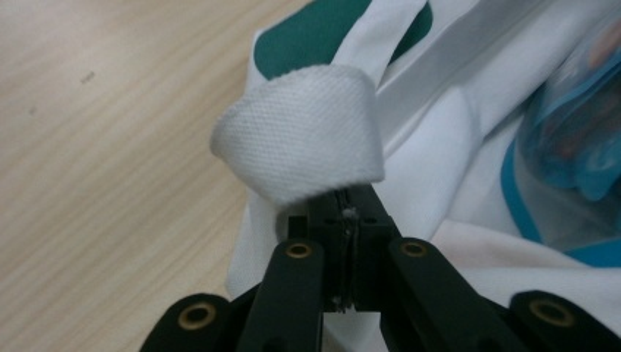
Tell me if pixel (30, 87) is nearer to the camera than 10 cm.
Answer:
No.
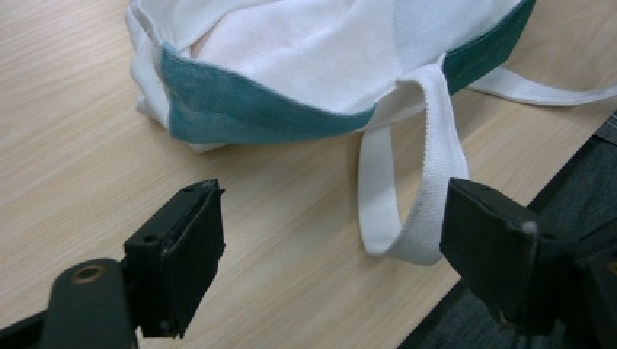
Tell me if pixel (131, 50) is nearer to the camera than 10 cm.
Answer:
No.
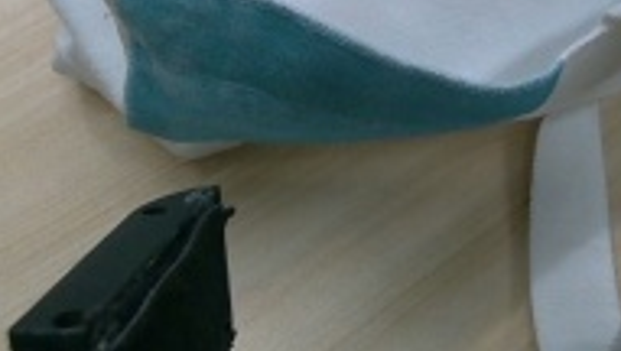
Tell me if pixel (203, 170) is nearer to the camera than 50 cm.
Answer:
Yes.
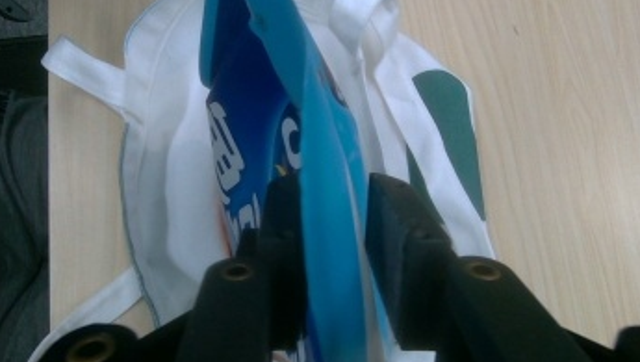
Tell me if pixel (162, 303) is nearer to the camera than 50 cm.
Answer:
Yes.
